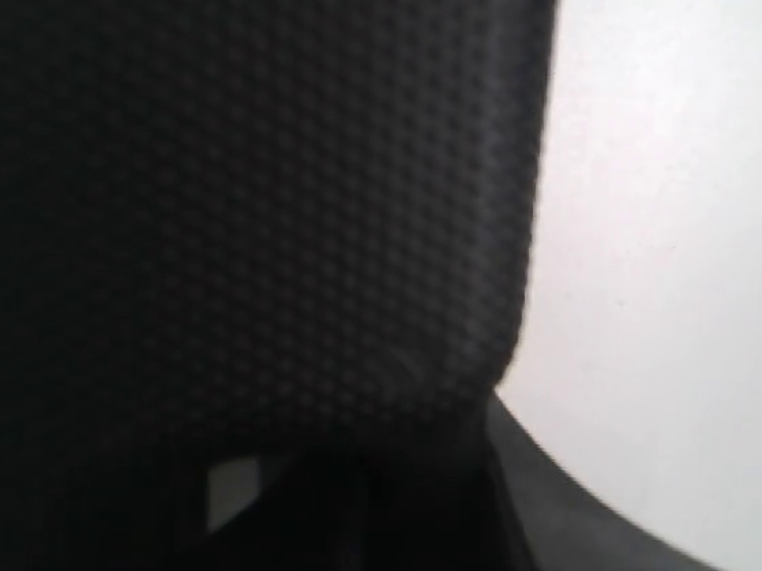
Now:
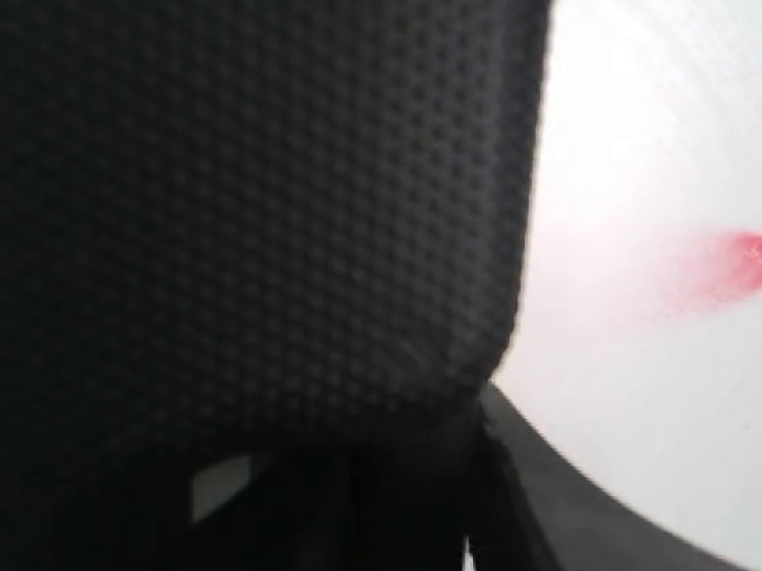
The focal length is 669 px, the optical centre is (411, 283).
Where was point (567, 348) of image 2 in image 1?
[751, 326]
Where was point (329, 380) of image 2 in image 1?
moved
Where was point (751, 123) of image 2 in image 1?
out of view
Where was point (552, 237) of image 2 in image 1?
[745, 216]
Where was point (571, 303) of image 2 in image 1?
[758, 282]
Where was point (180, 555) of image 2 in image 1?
on the gripper
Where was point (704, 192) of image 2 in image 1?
out of view
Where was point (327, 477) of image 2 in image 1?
on the gripper
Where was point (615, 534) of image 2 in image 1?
on the gripper
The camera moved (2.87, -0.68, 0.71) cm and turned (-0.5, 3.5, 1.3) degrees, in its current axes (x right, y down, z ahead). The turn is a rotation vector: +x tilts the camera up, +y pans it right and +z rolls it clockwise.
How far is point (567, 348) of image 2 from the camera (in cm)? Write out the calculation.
Match in image 1: (751, 326)
Lens distortion: small
Corrected for the turn = (751, 326) rotated by (0.5, -3.5, -1.3) degrees = (702, 312)
Disparity in x = 702 − 567 = 135 px
Pixels from centre = 702 − 411 = 291 px
Depth = (focal length × move right − pixels from centre × move ahead) / disparity = (669 × 2.87 − 291 × 0.71) / 135 = (1920.03 − 206.61) / 135 = 1713.42 / 135 = 12.7 cm
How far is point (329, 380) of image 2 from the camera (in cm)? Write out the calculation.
Match in image 1: it moved, so can't triangulate
Estimated depth ≈ 7.0 cm
